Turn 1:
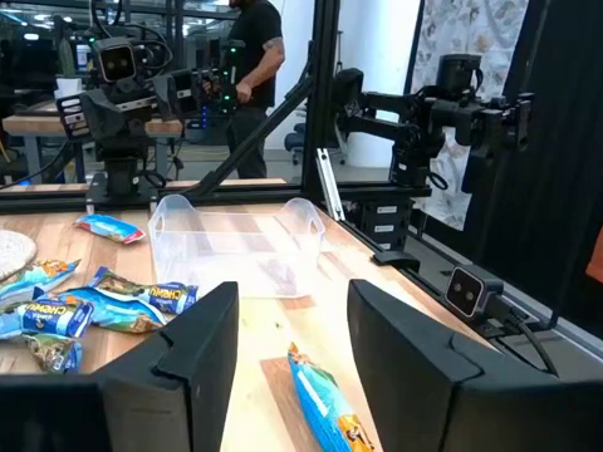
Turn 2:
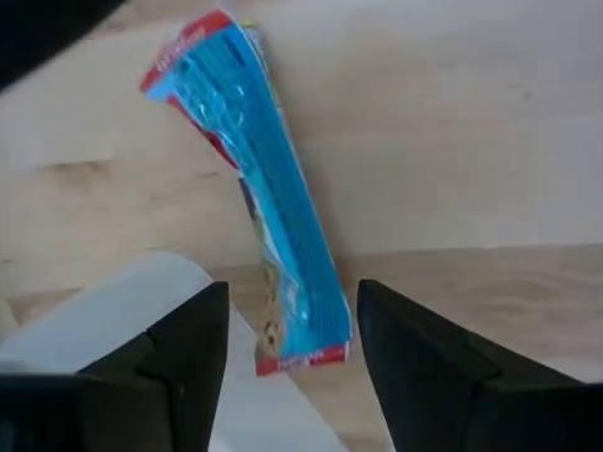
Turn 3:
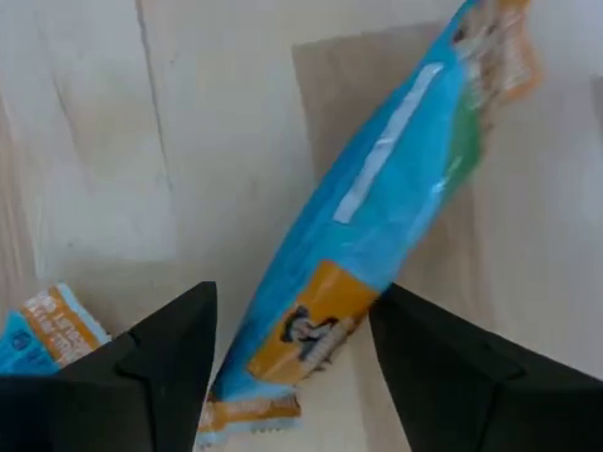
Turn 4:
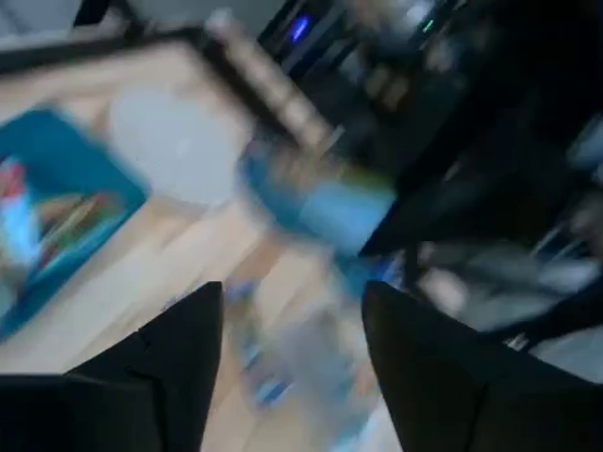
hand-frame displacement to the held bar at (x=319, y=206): right: 0.01 meters / up: 0.01 meters / forward: 0.05 meters
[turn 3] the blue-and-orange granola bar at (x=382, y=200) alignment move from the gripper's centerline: right: 0.02 meters / up: 0.03 meters
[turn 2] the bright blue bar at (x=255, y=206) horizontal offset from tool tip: left: 0.01 meters
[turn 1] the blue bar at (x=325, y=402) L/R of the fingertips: right
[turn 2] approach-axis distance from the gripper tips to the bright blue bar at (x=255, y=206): 0.03 meters
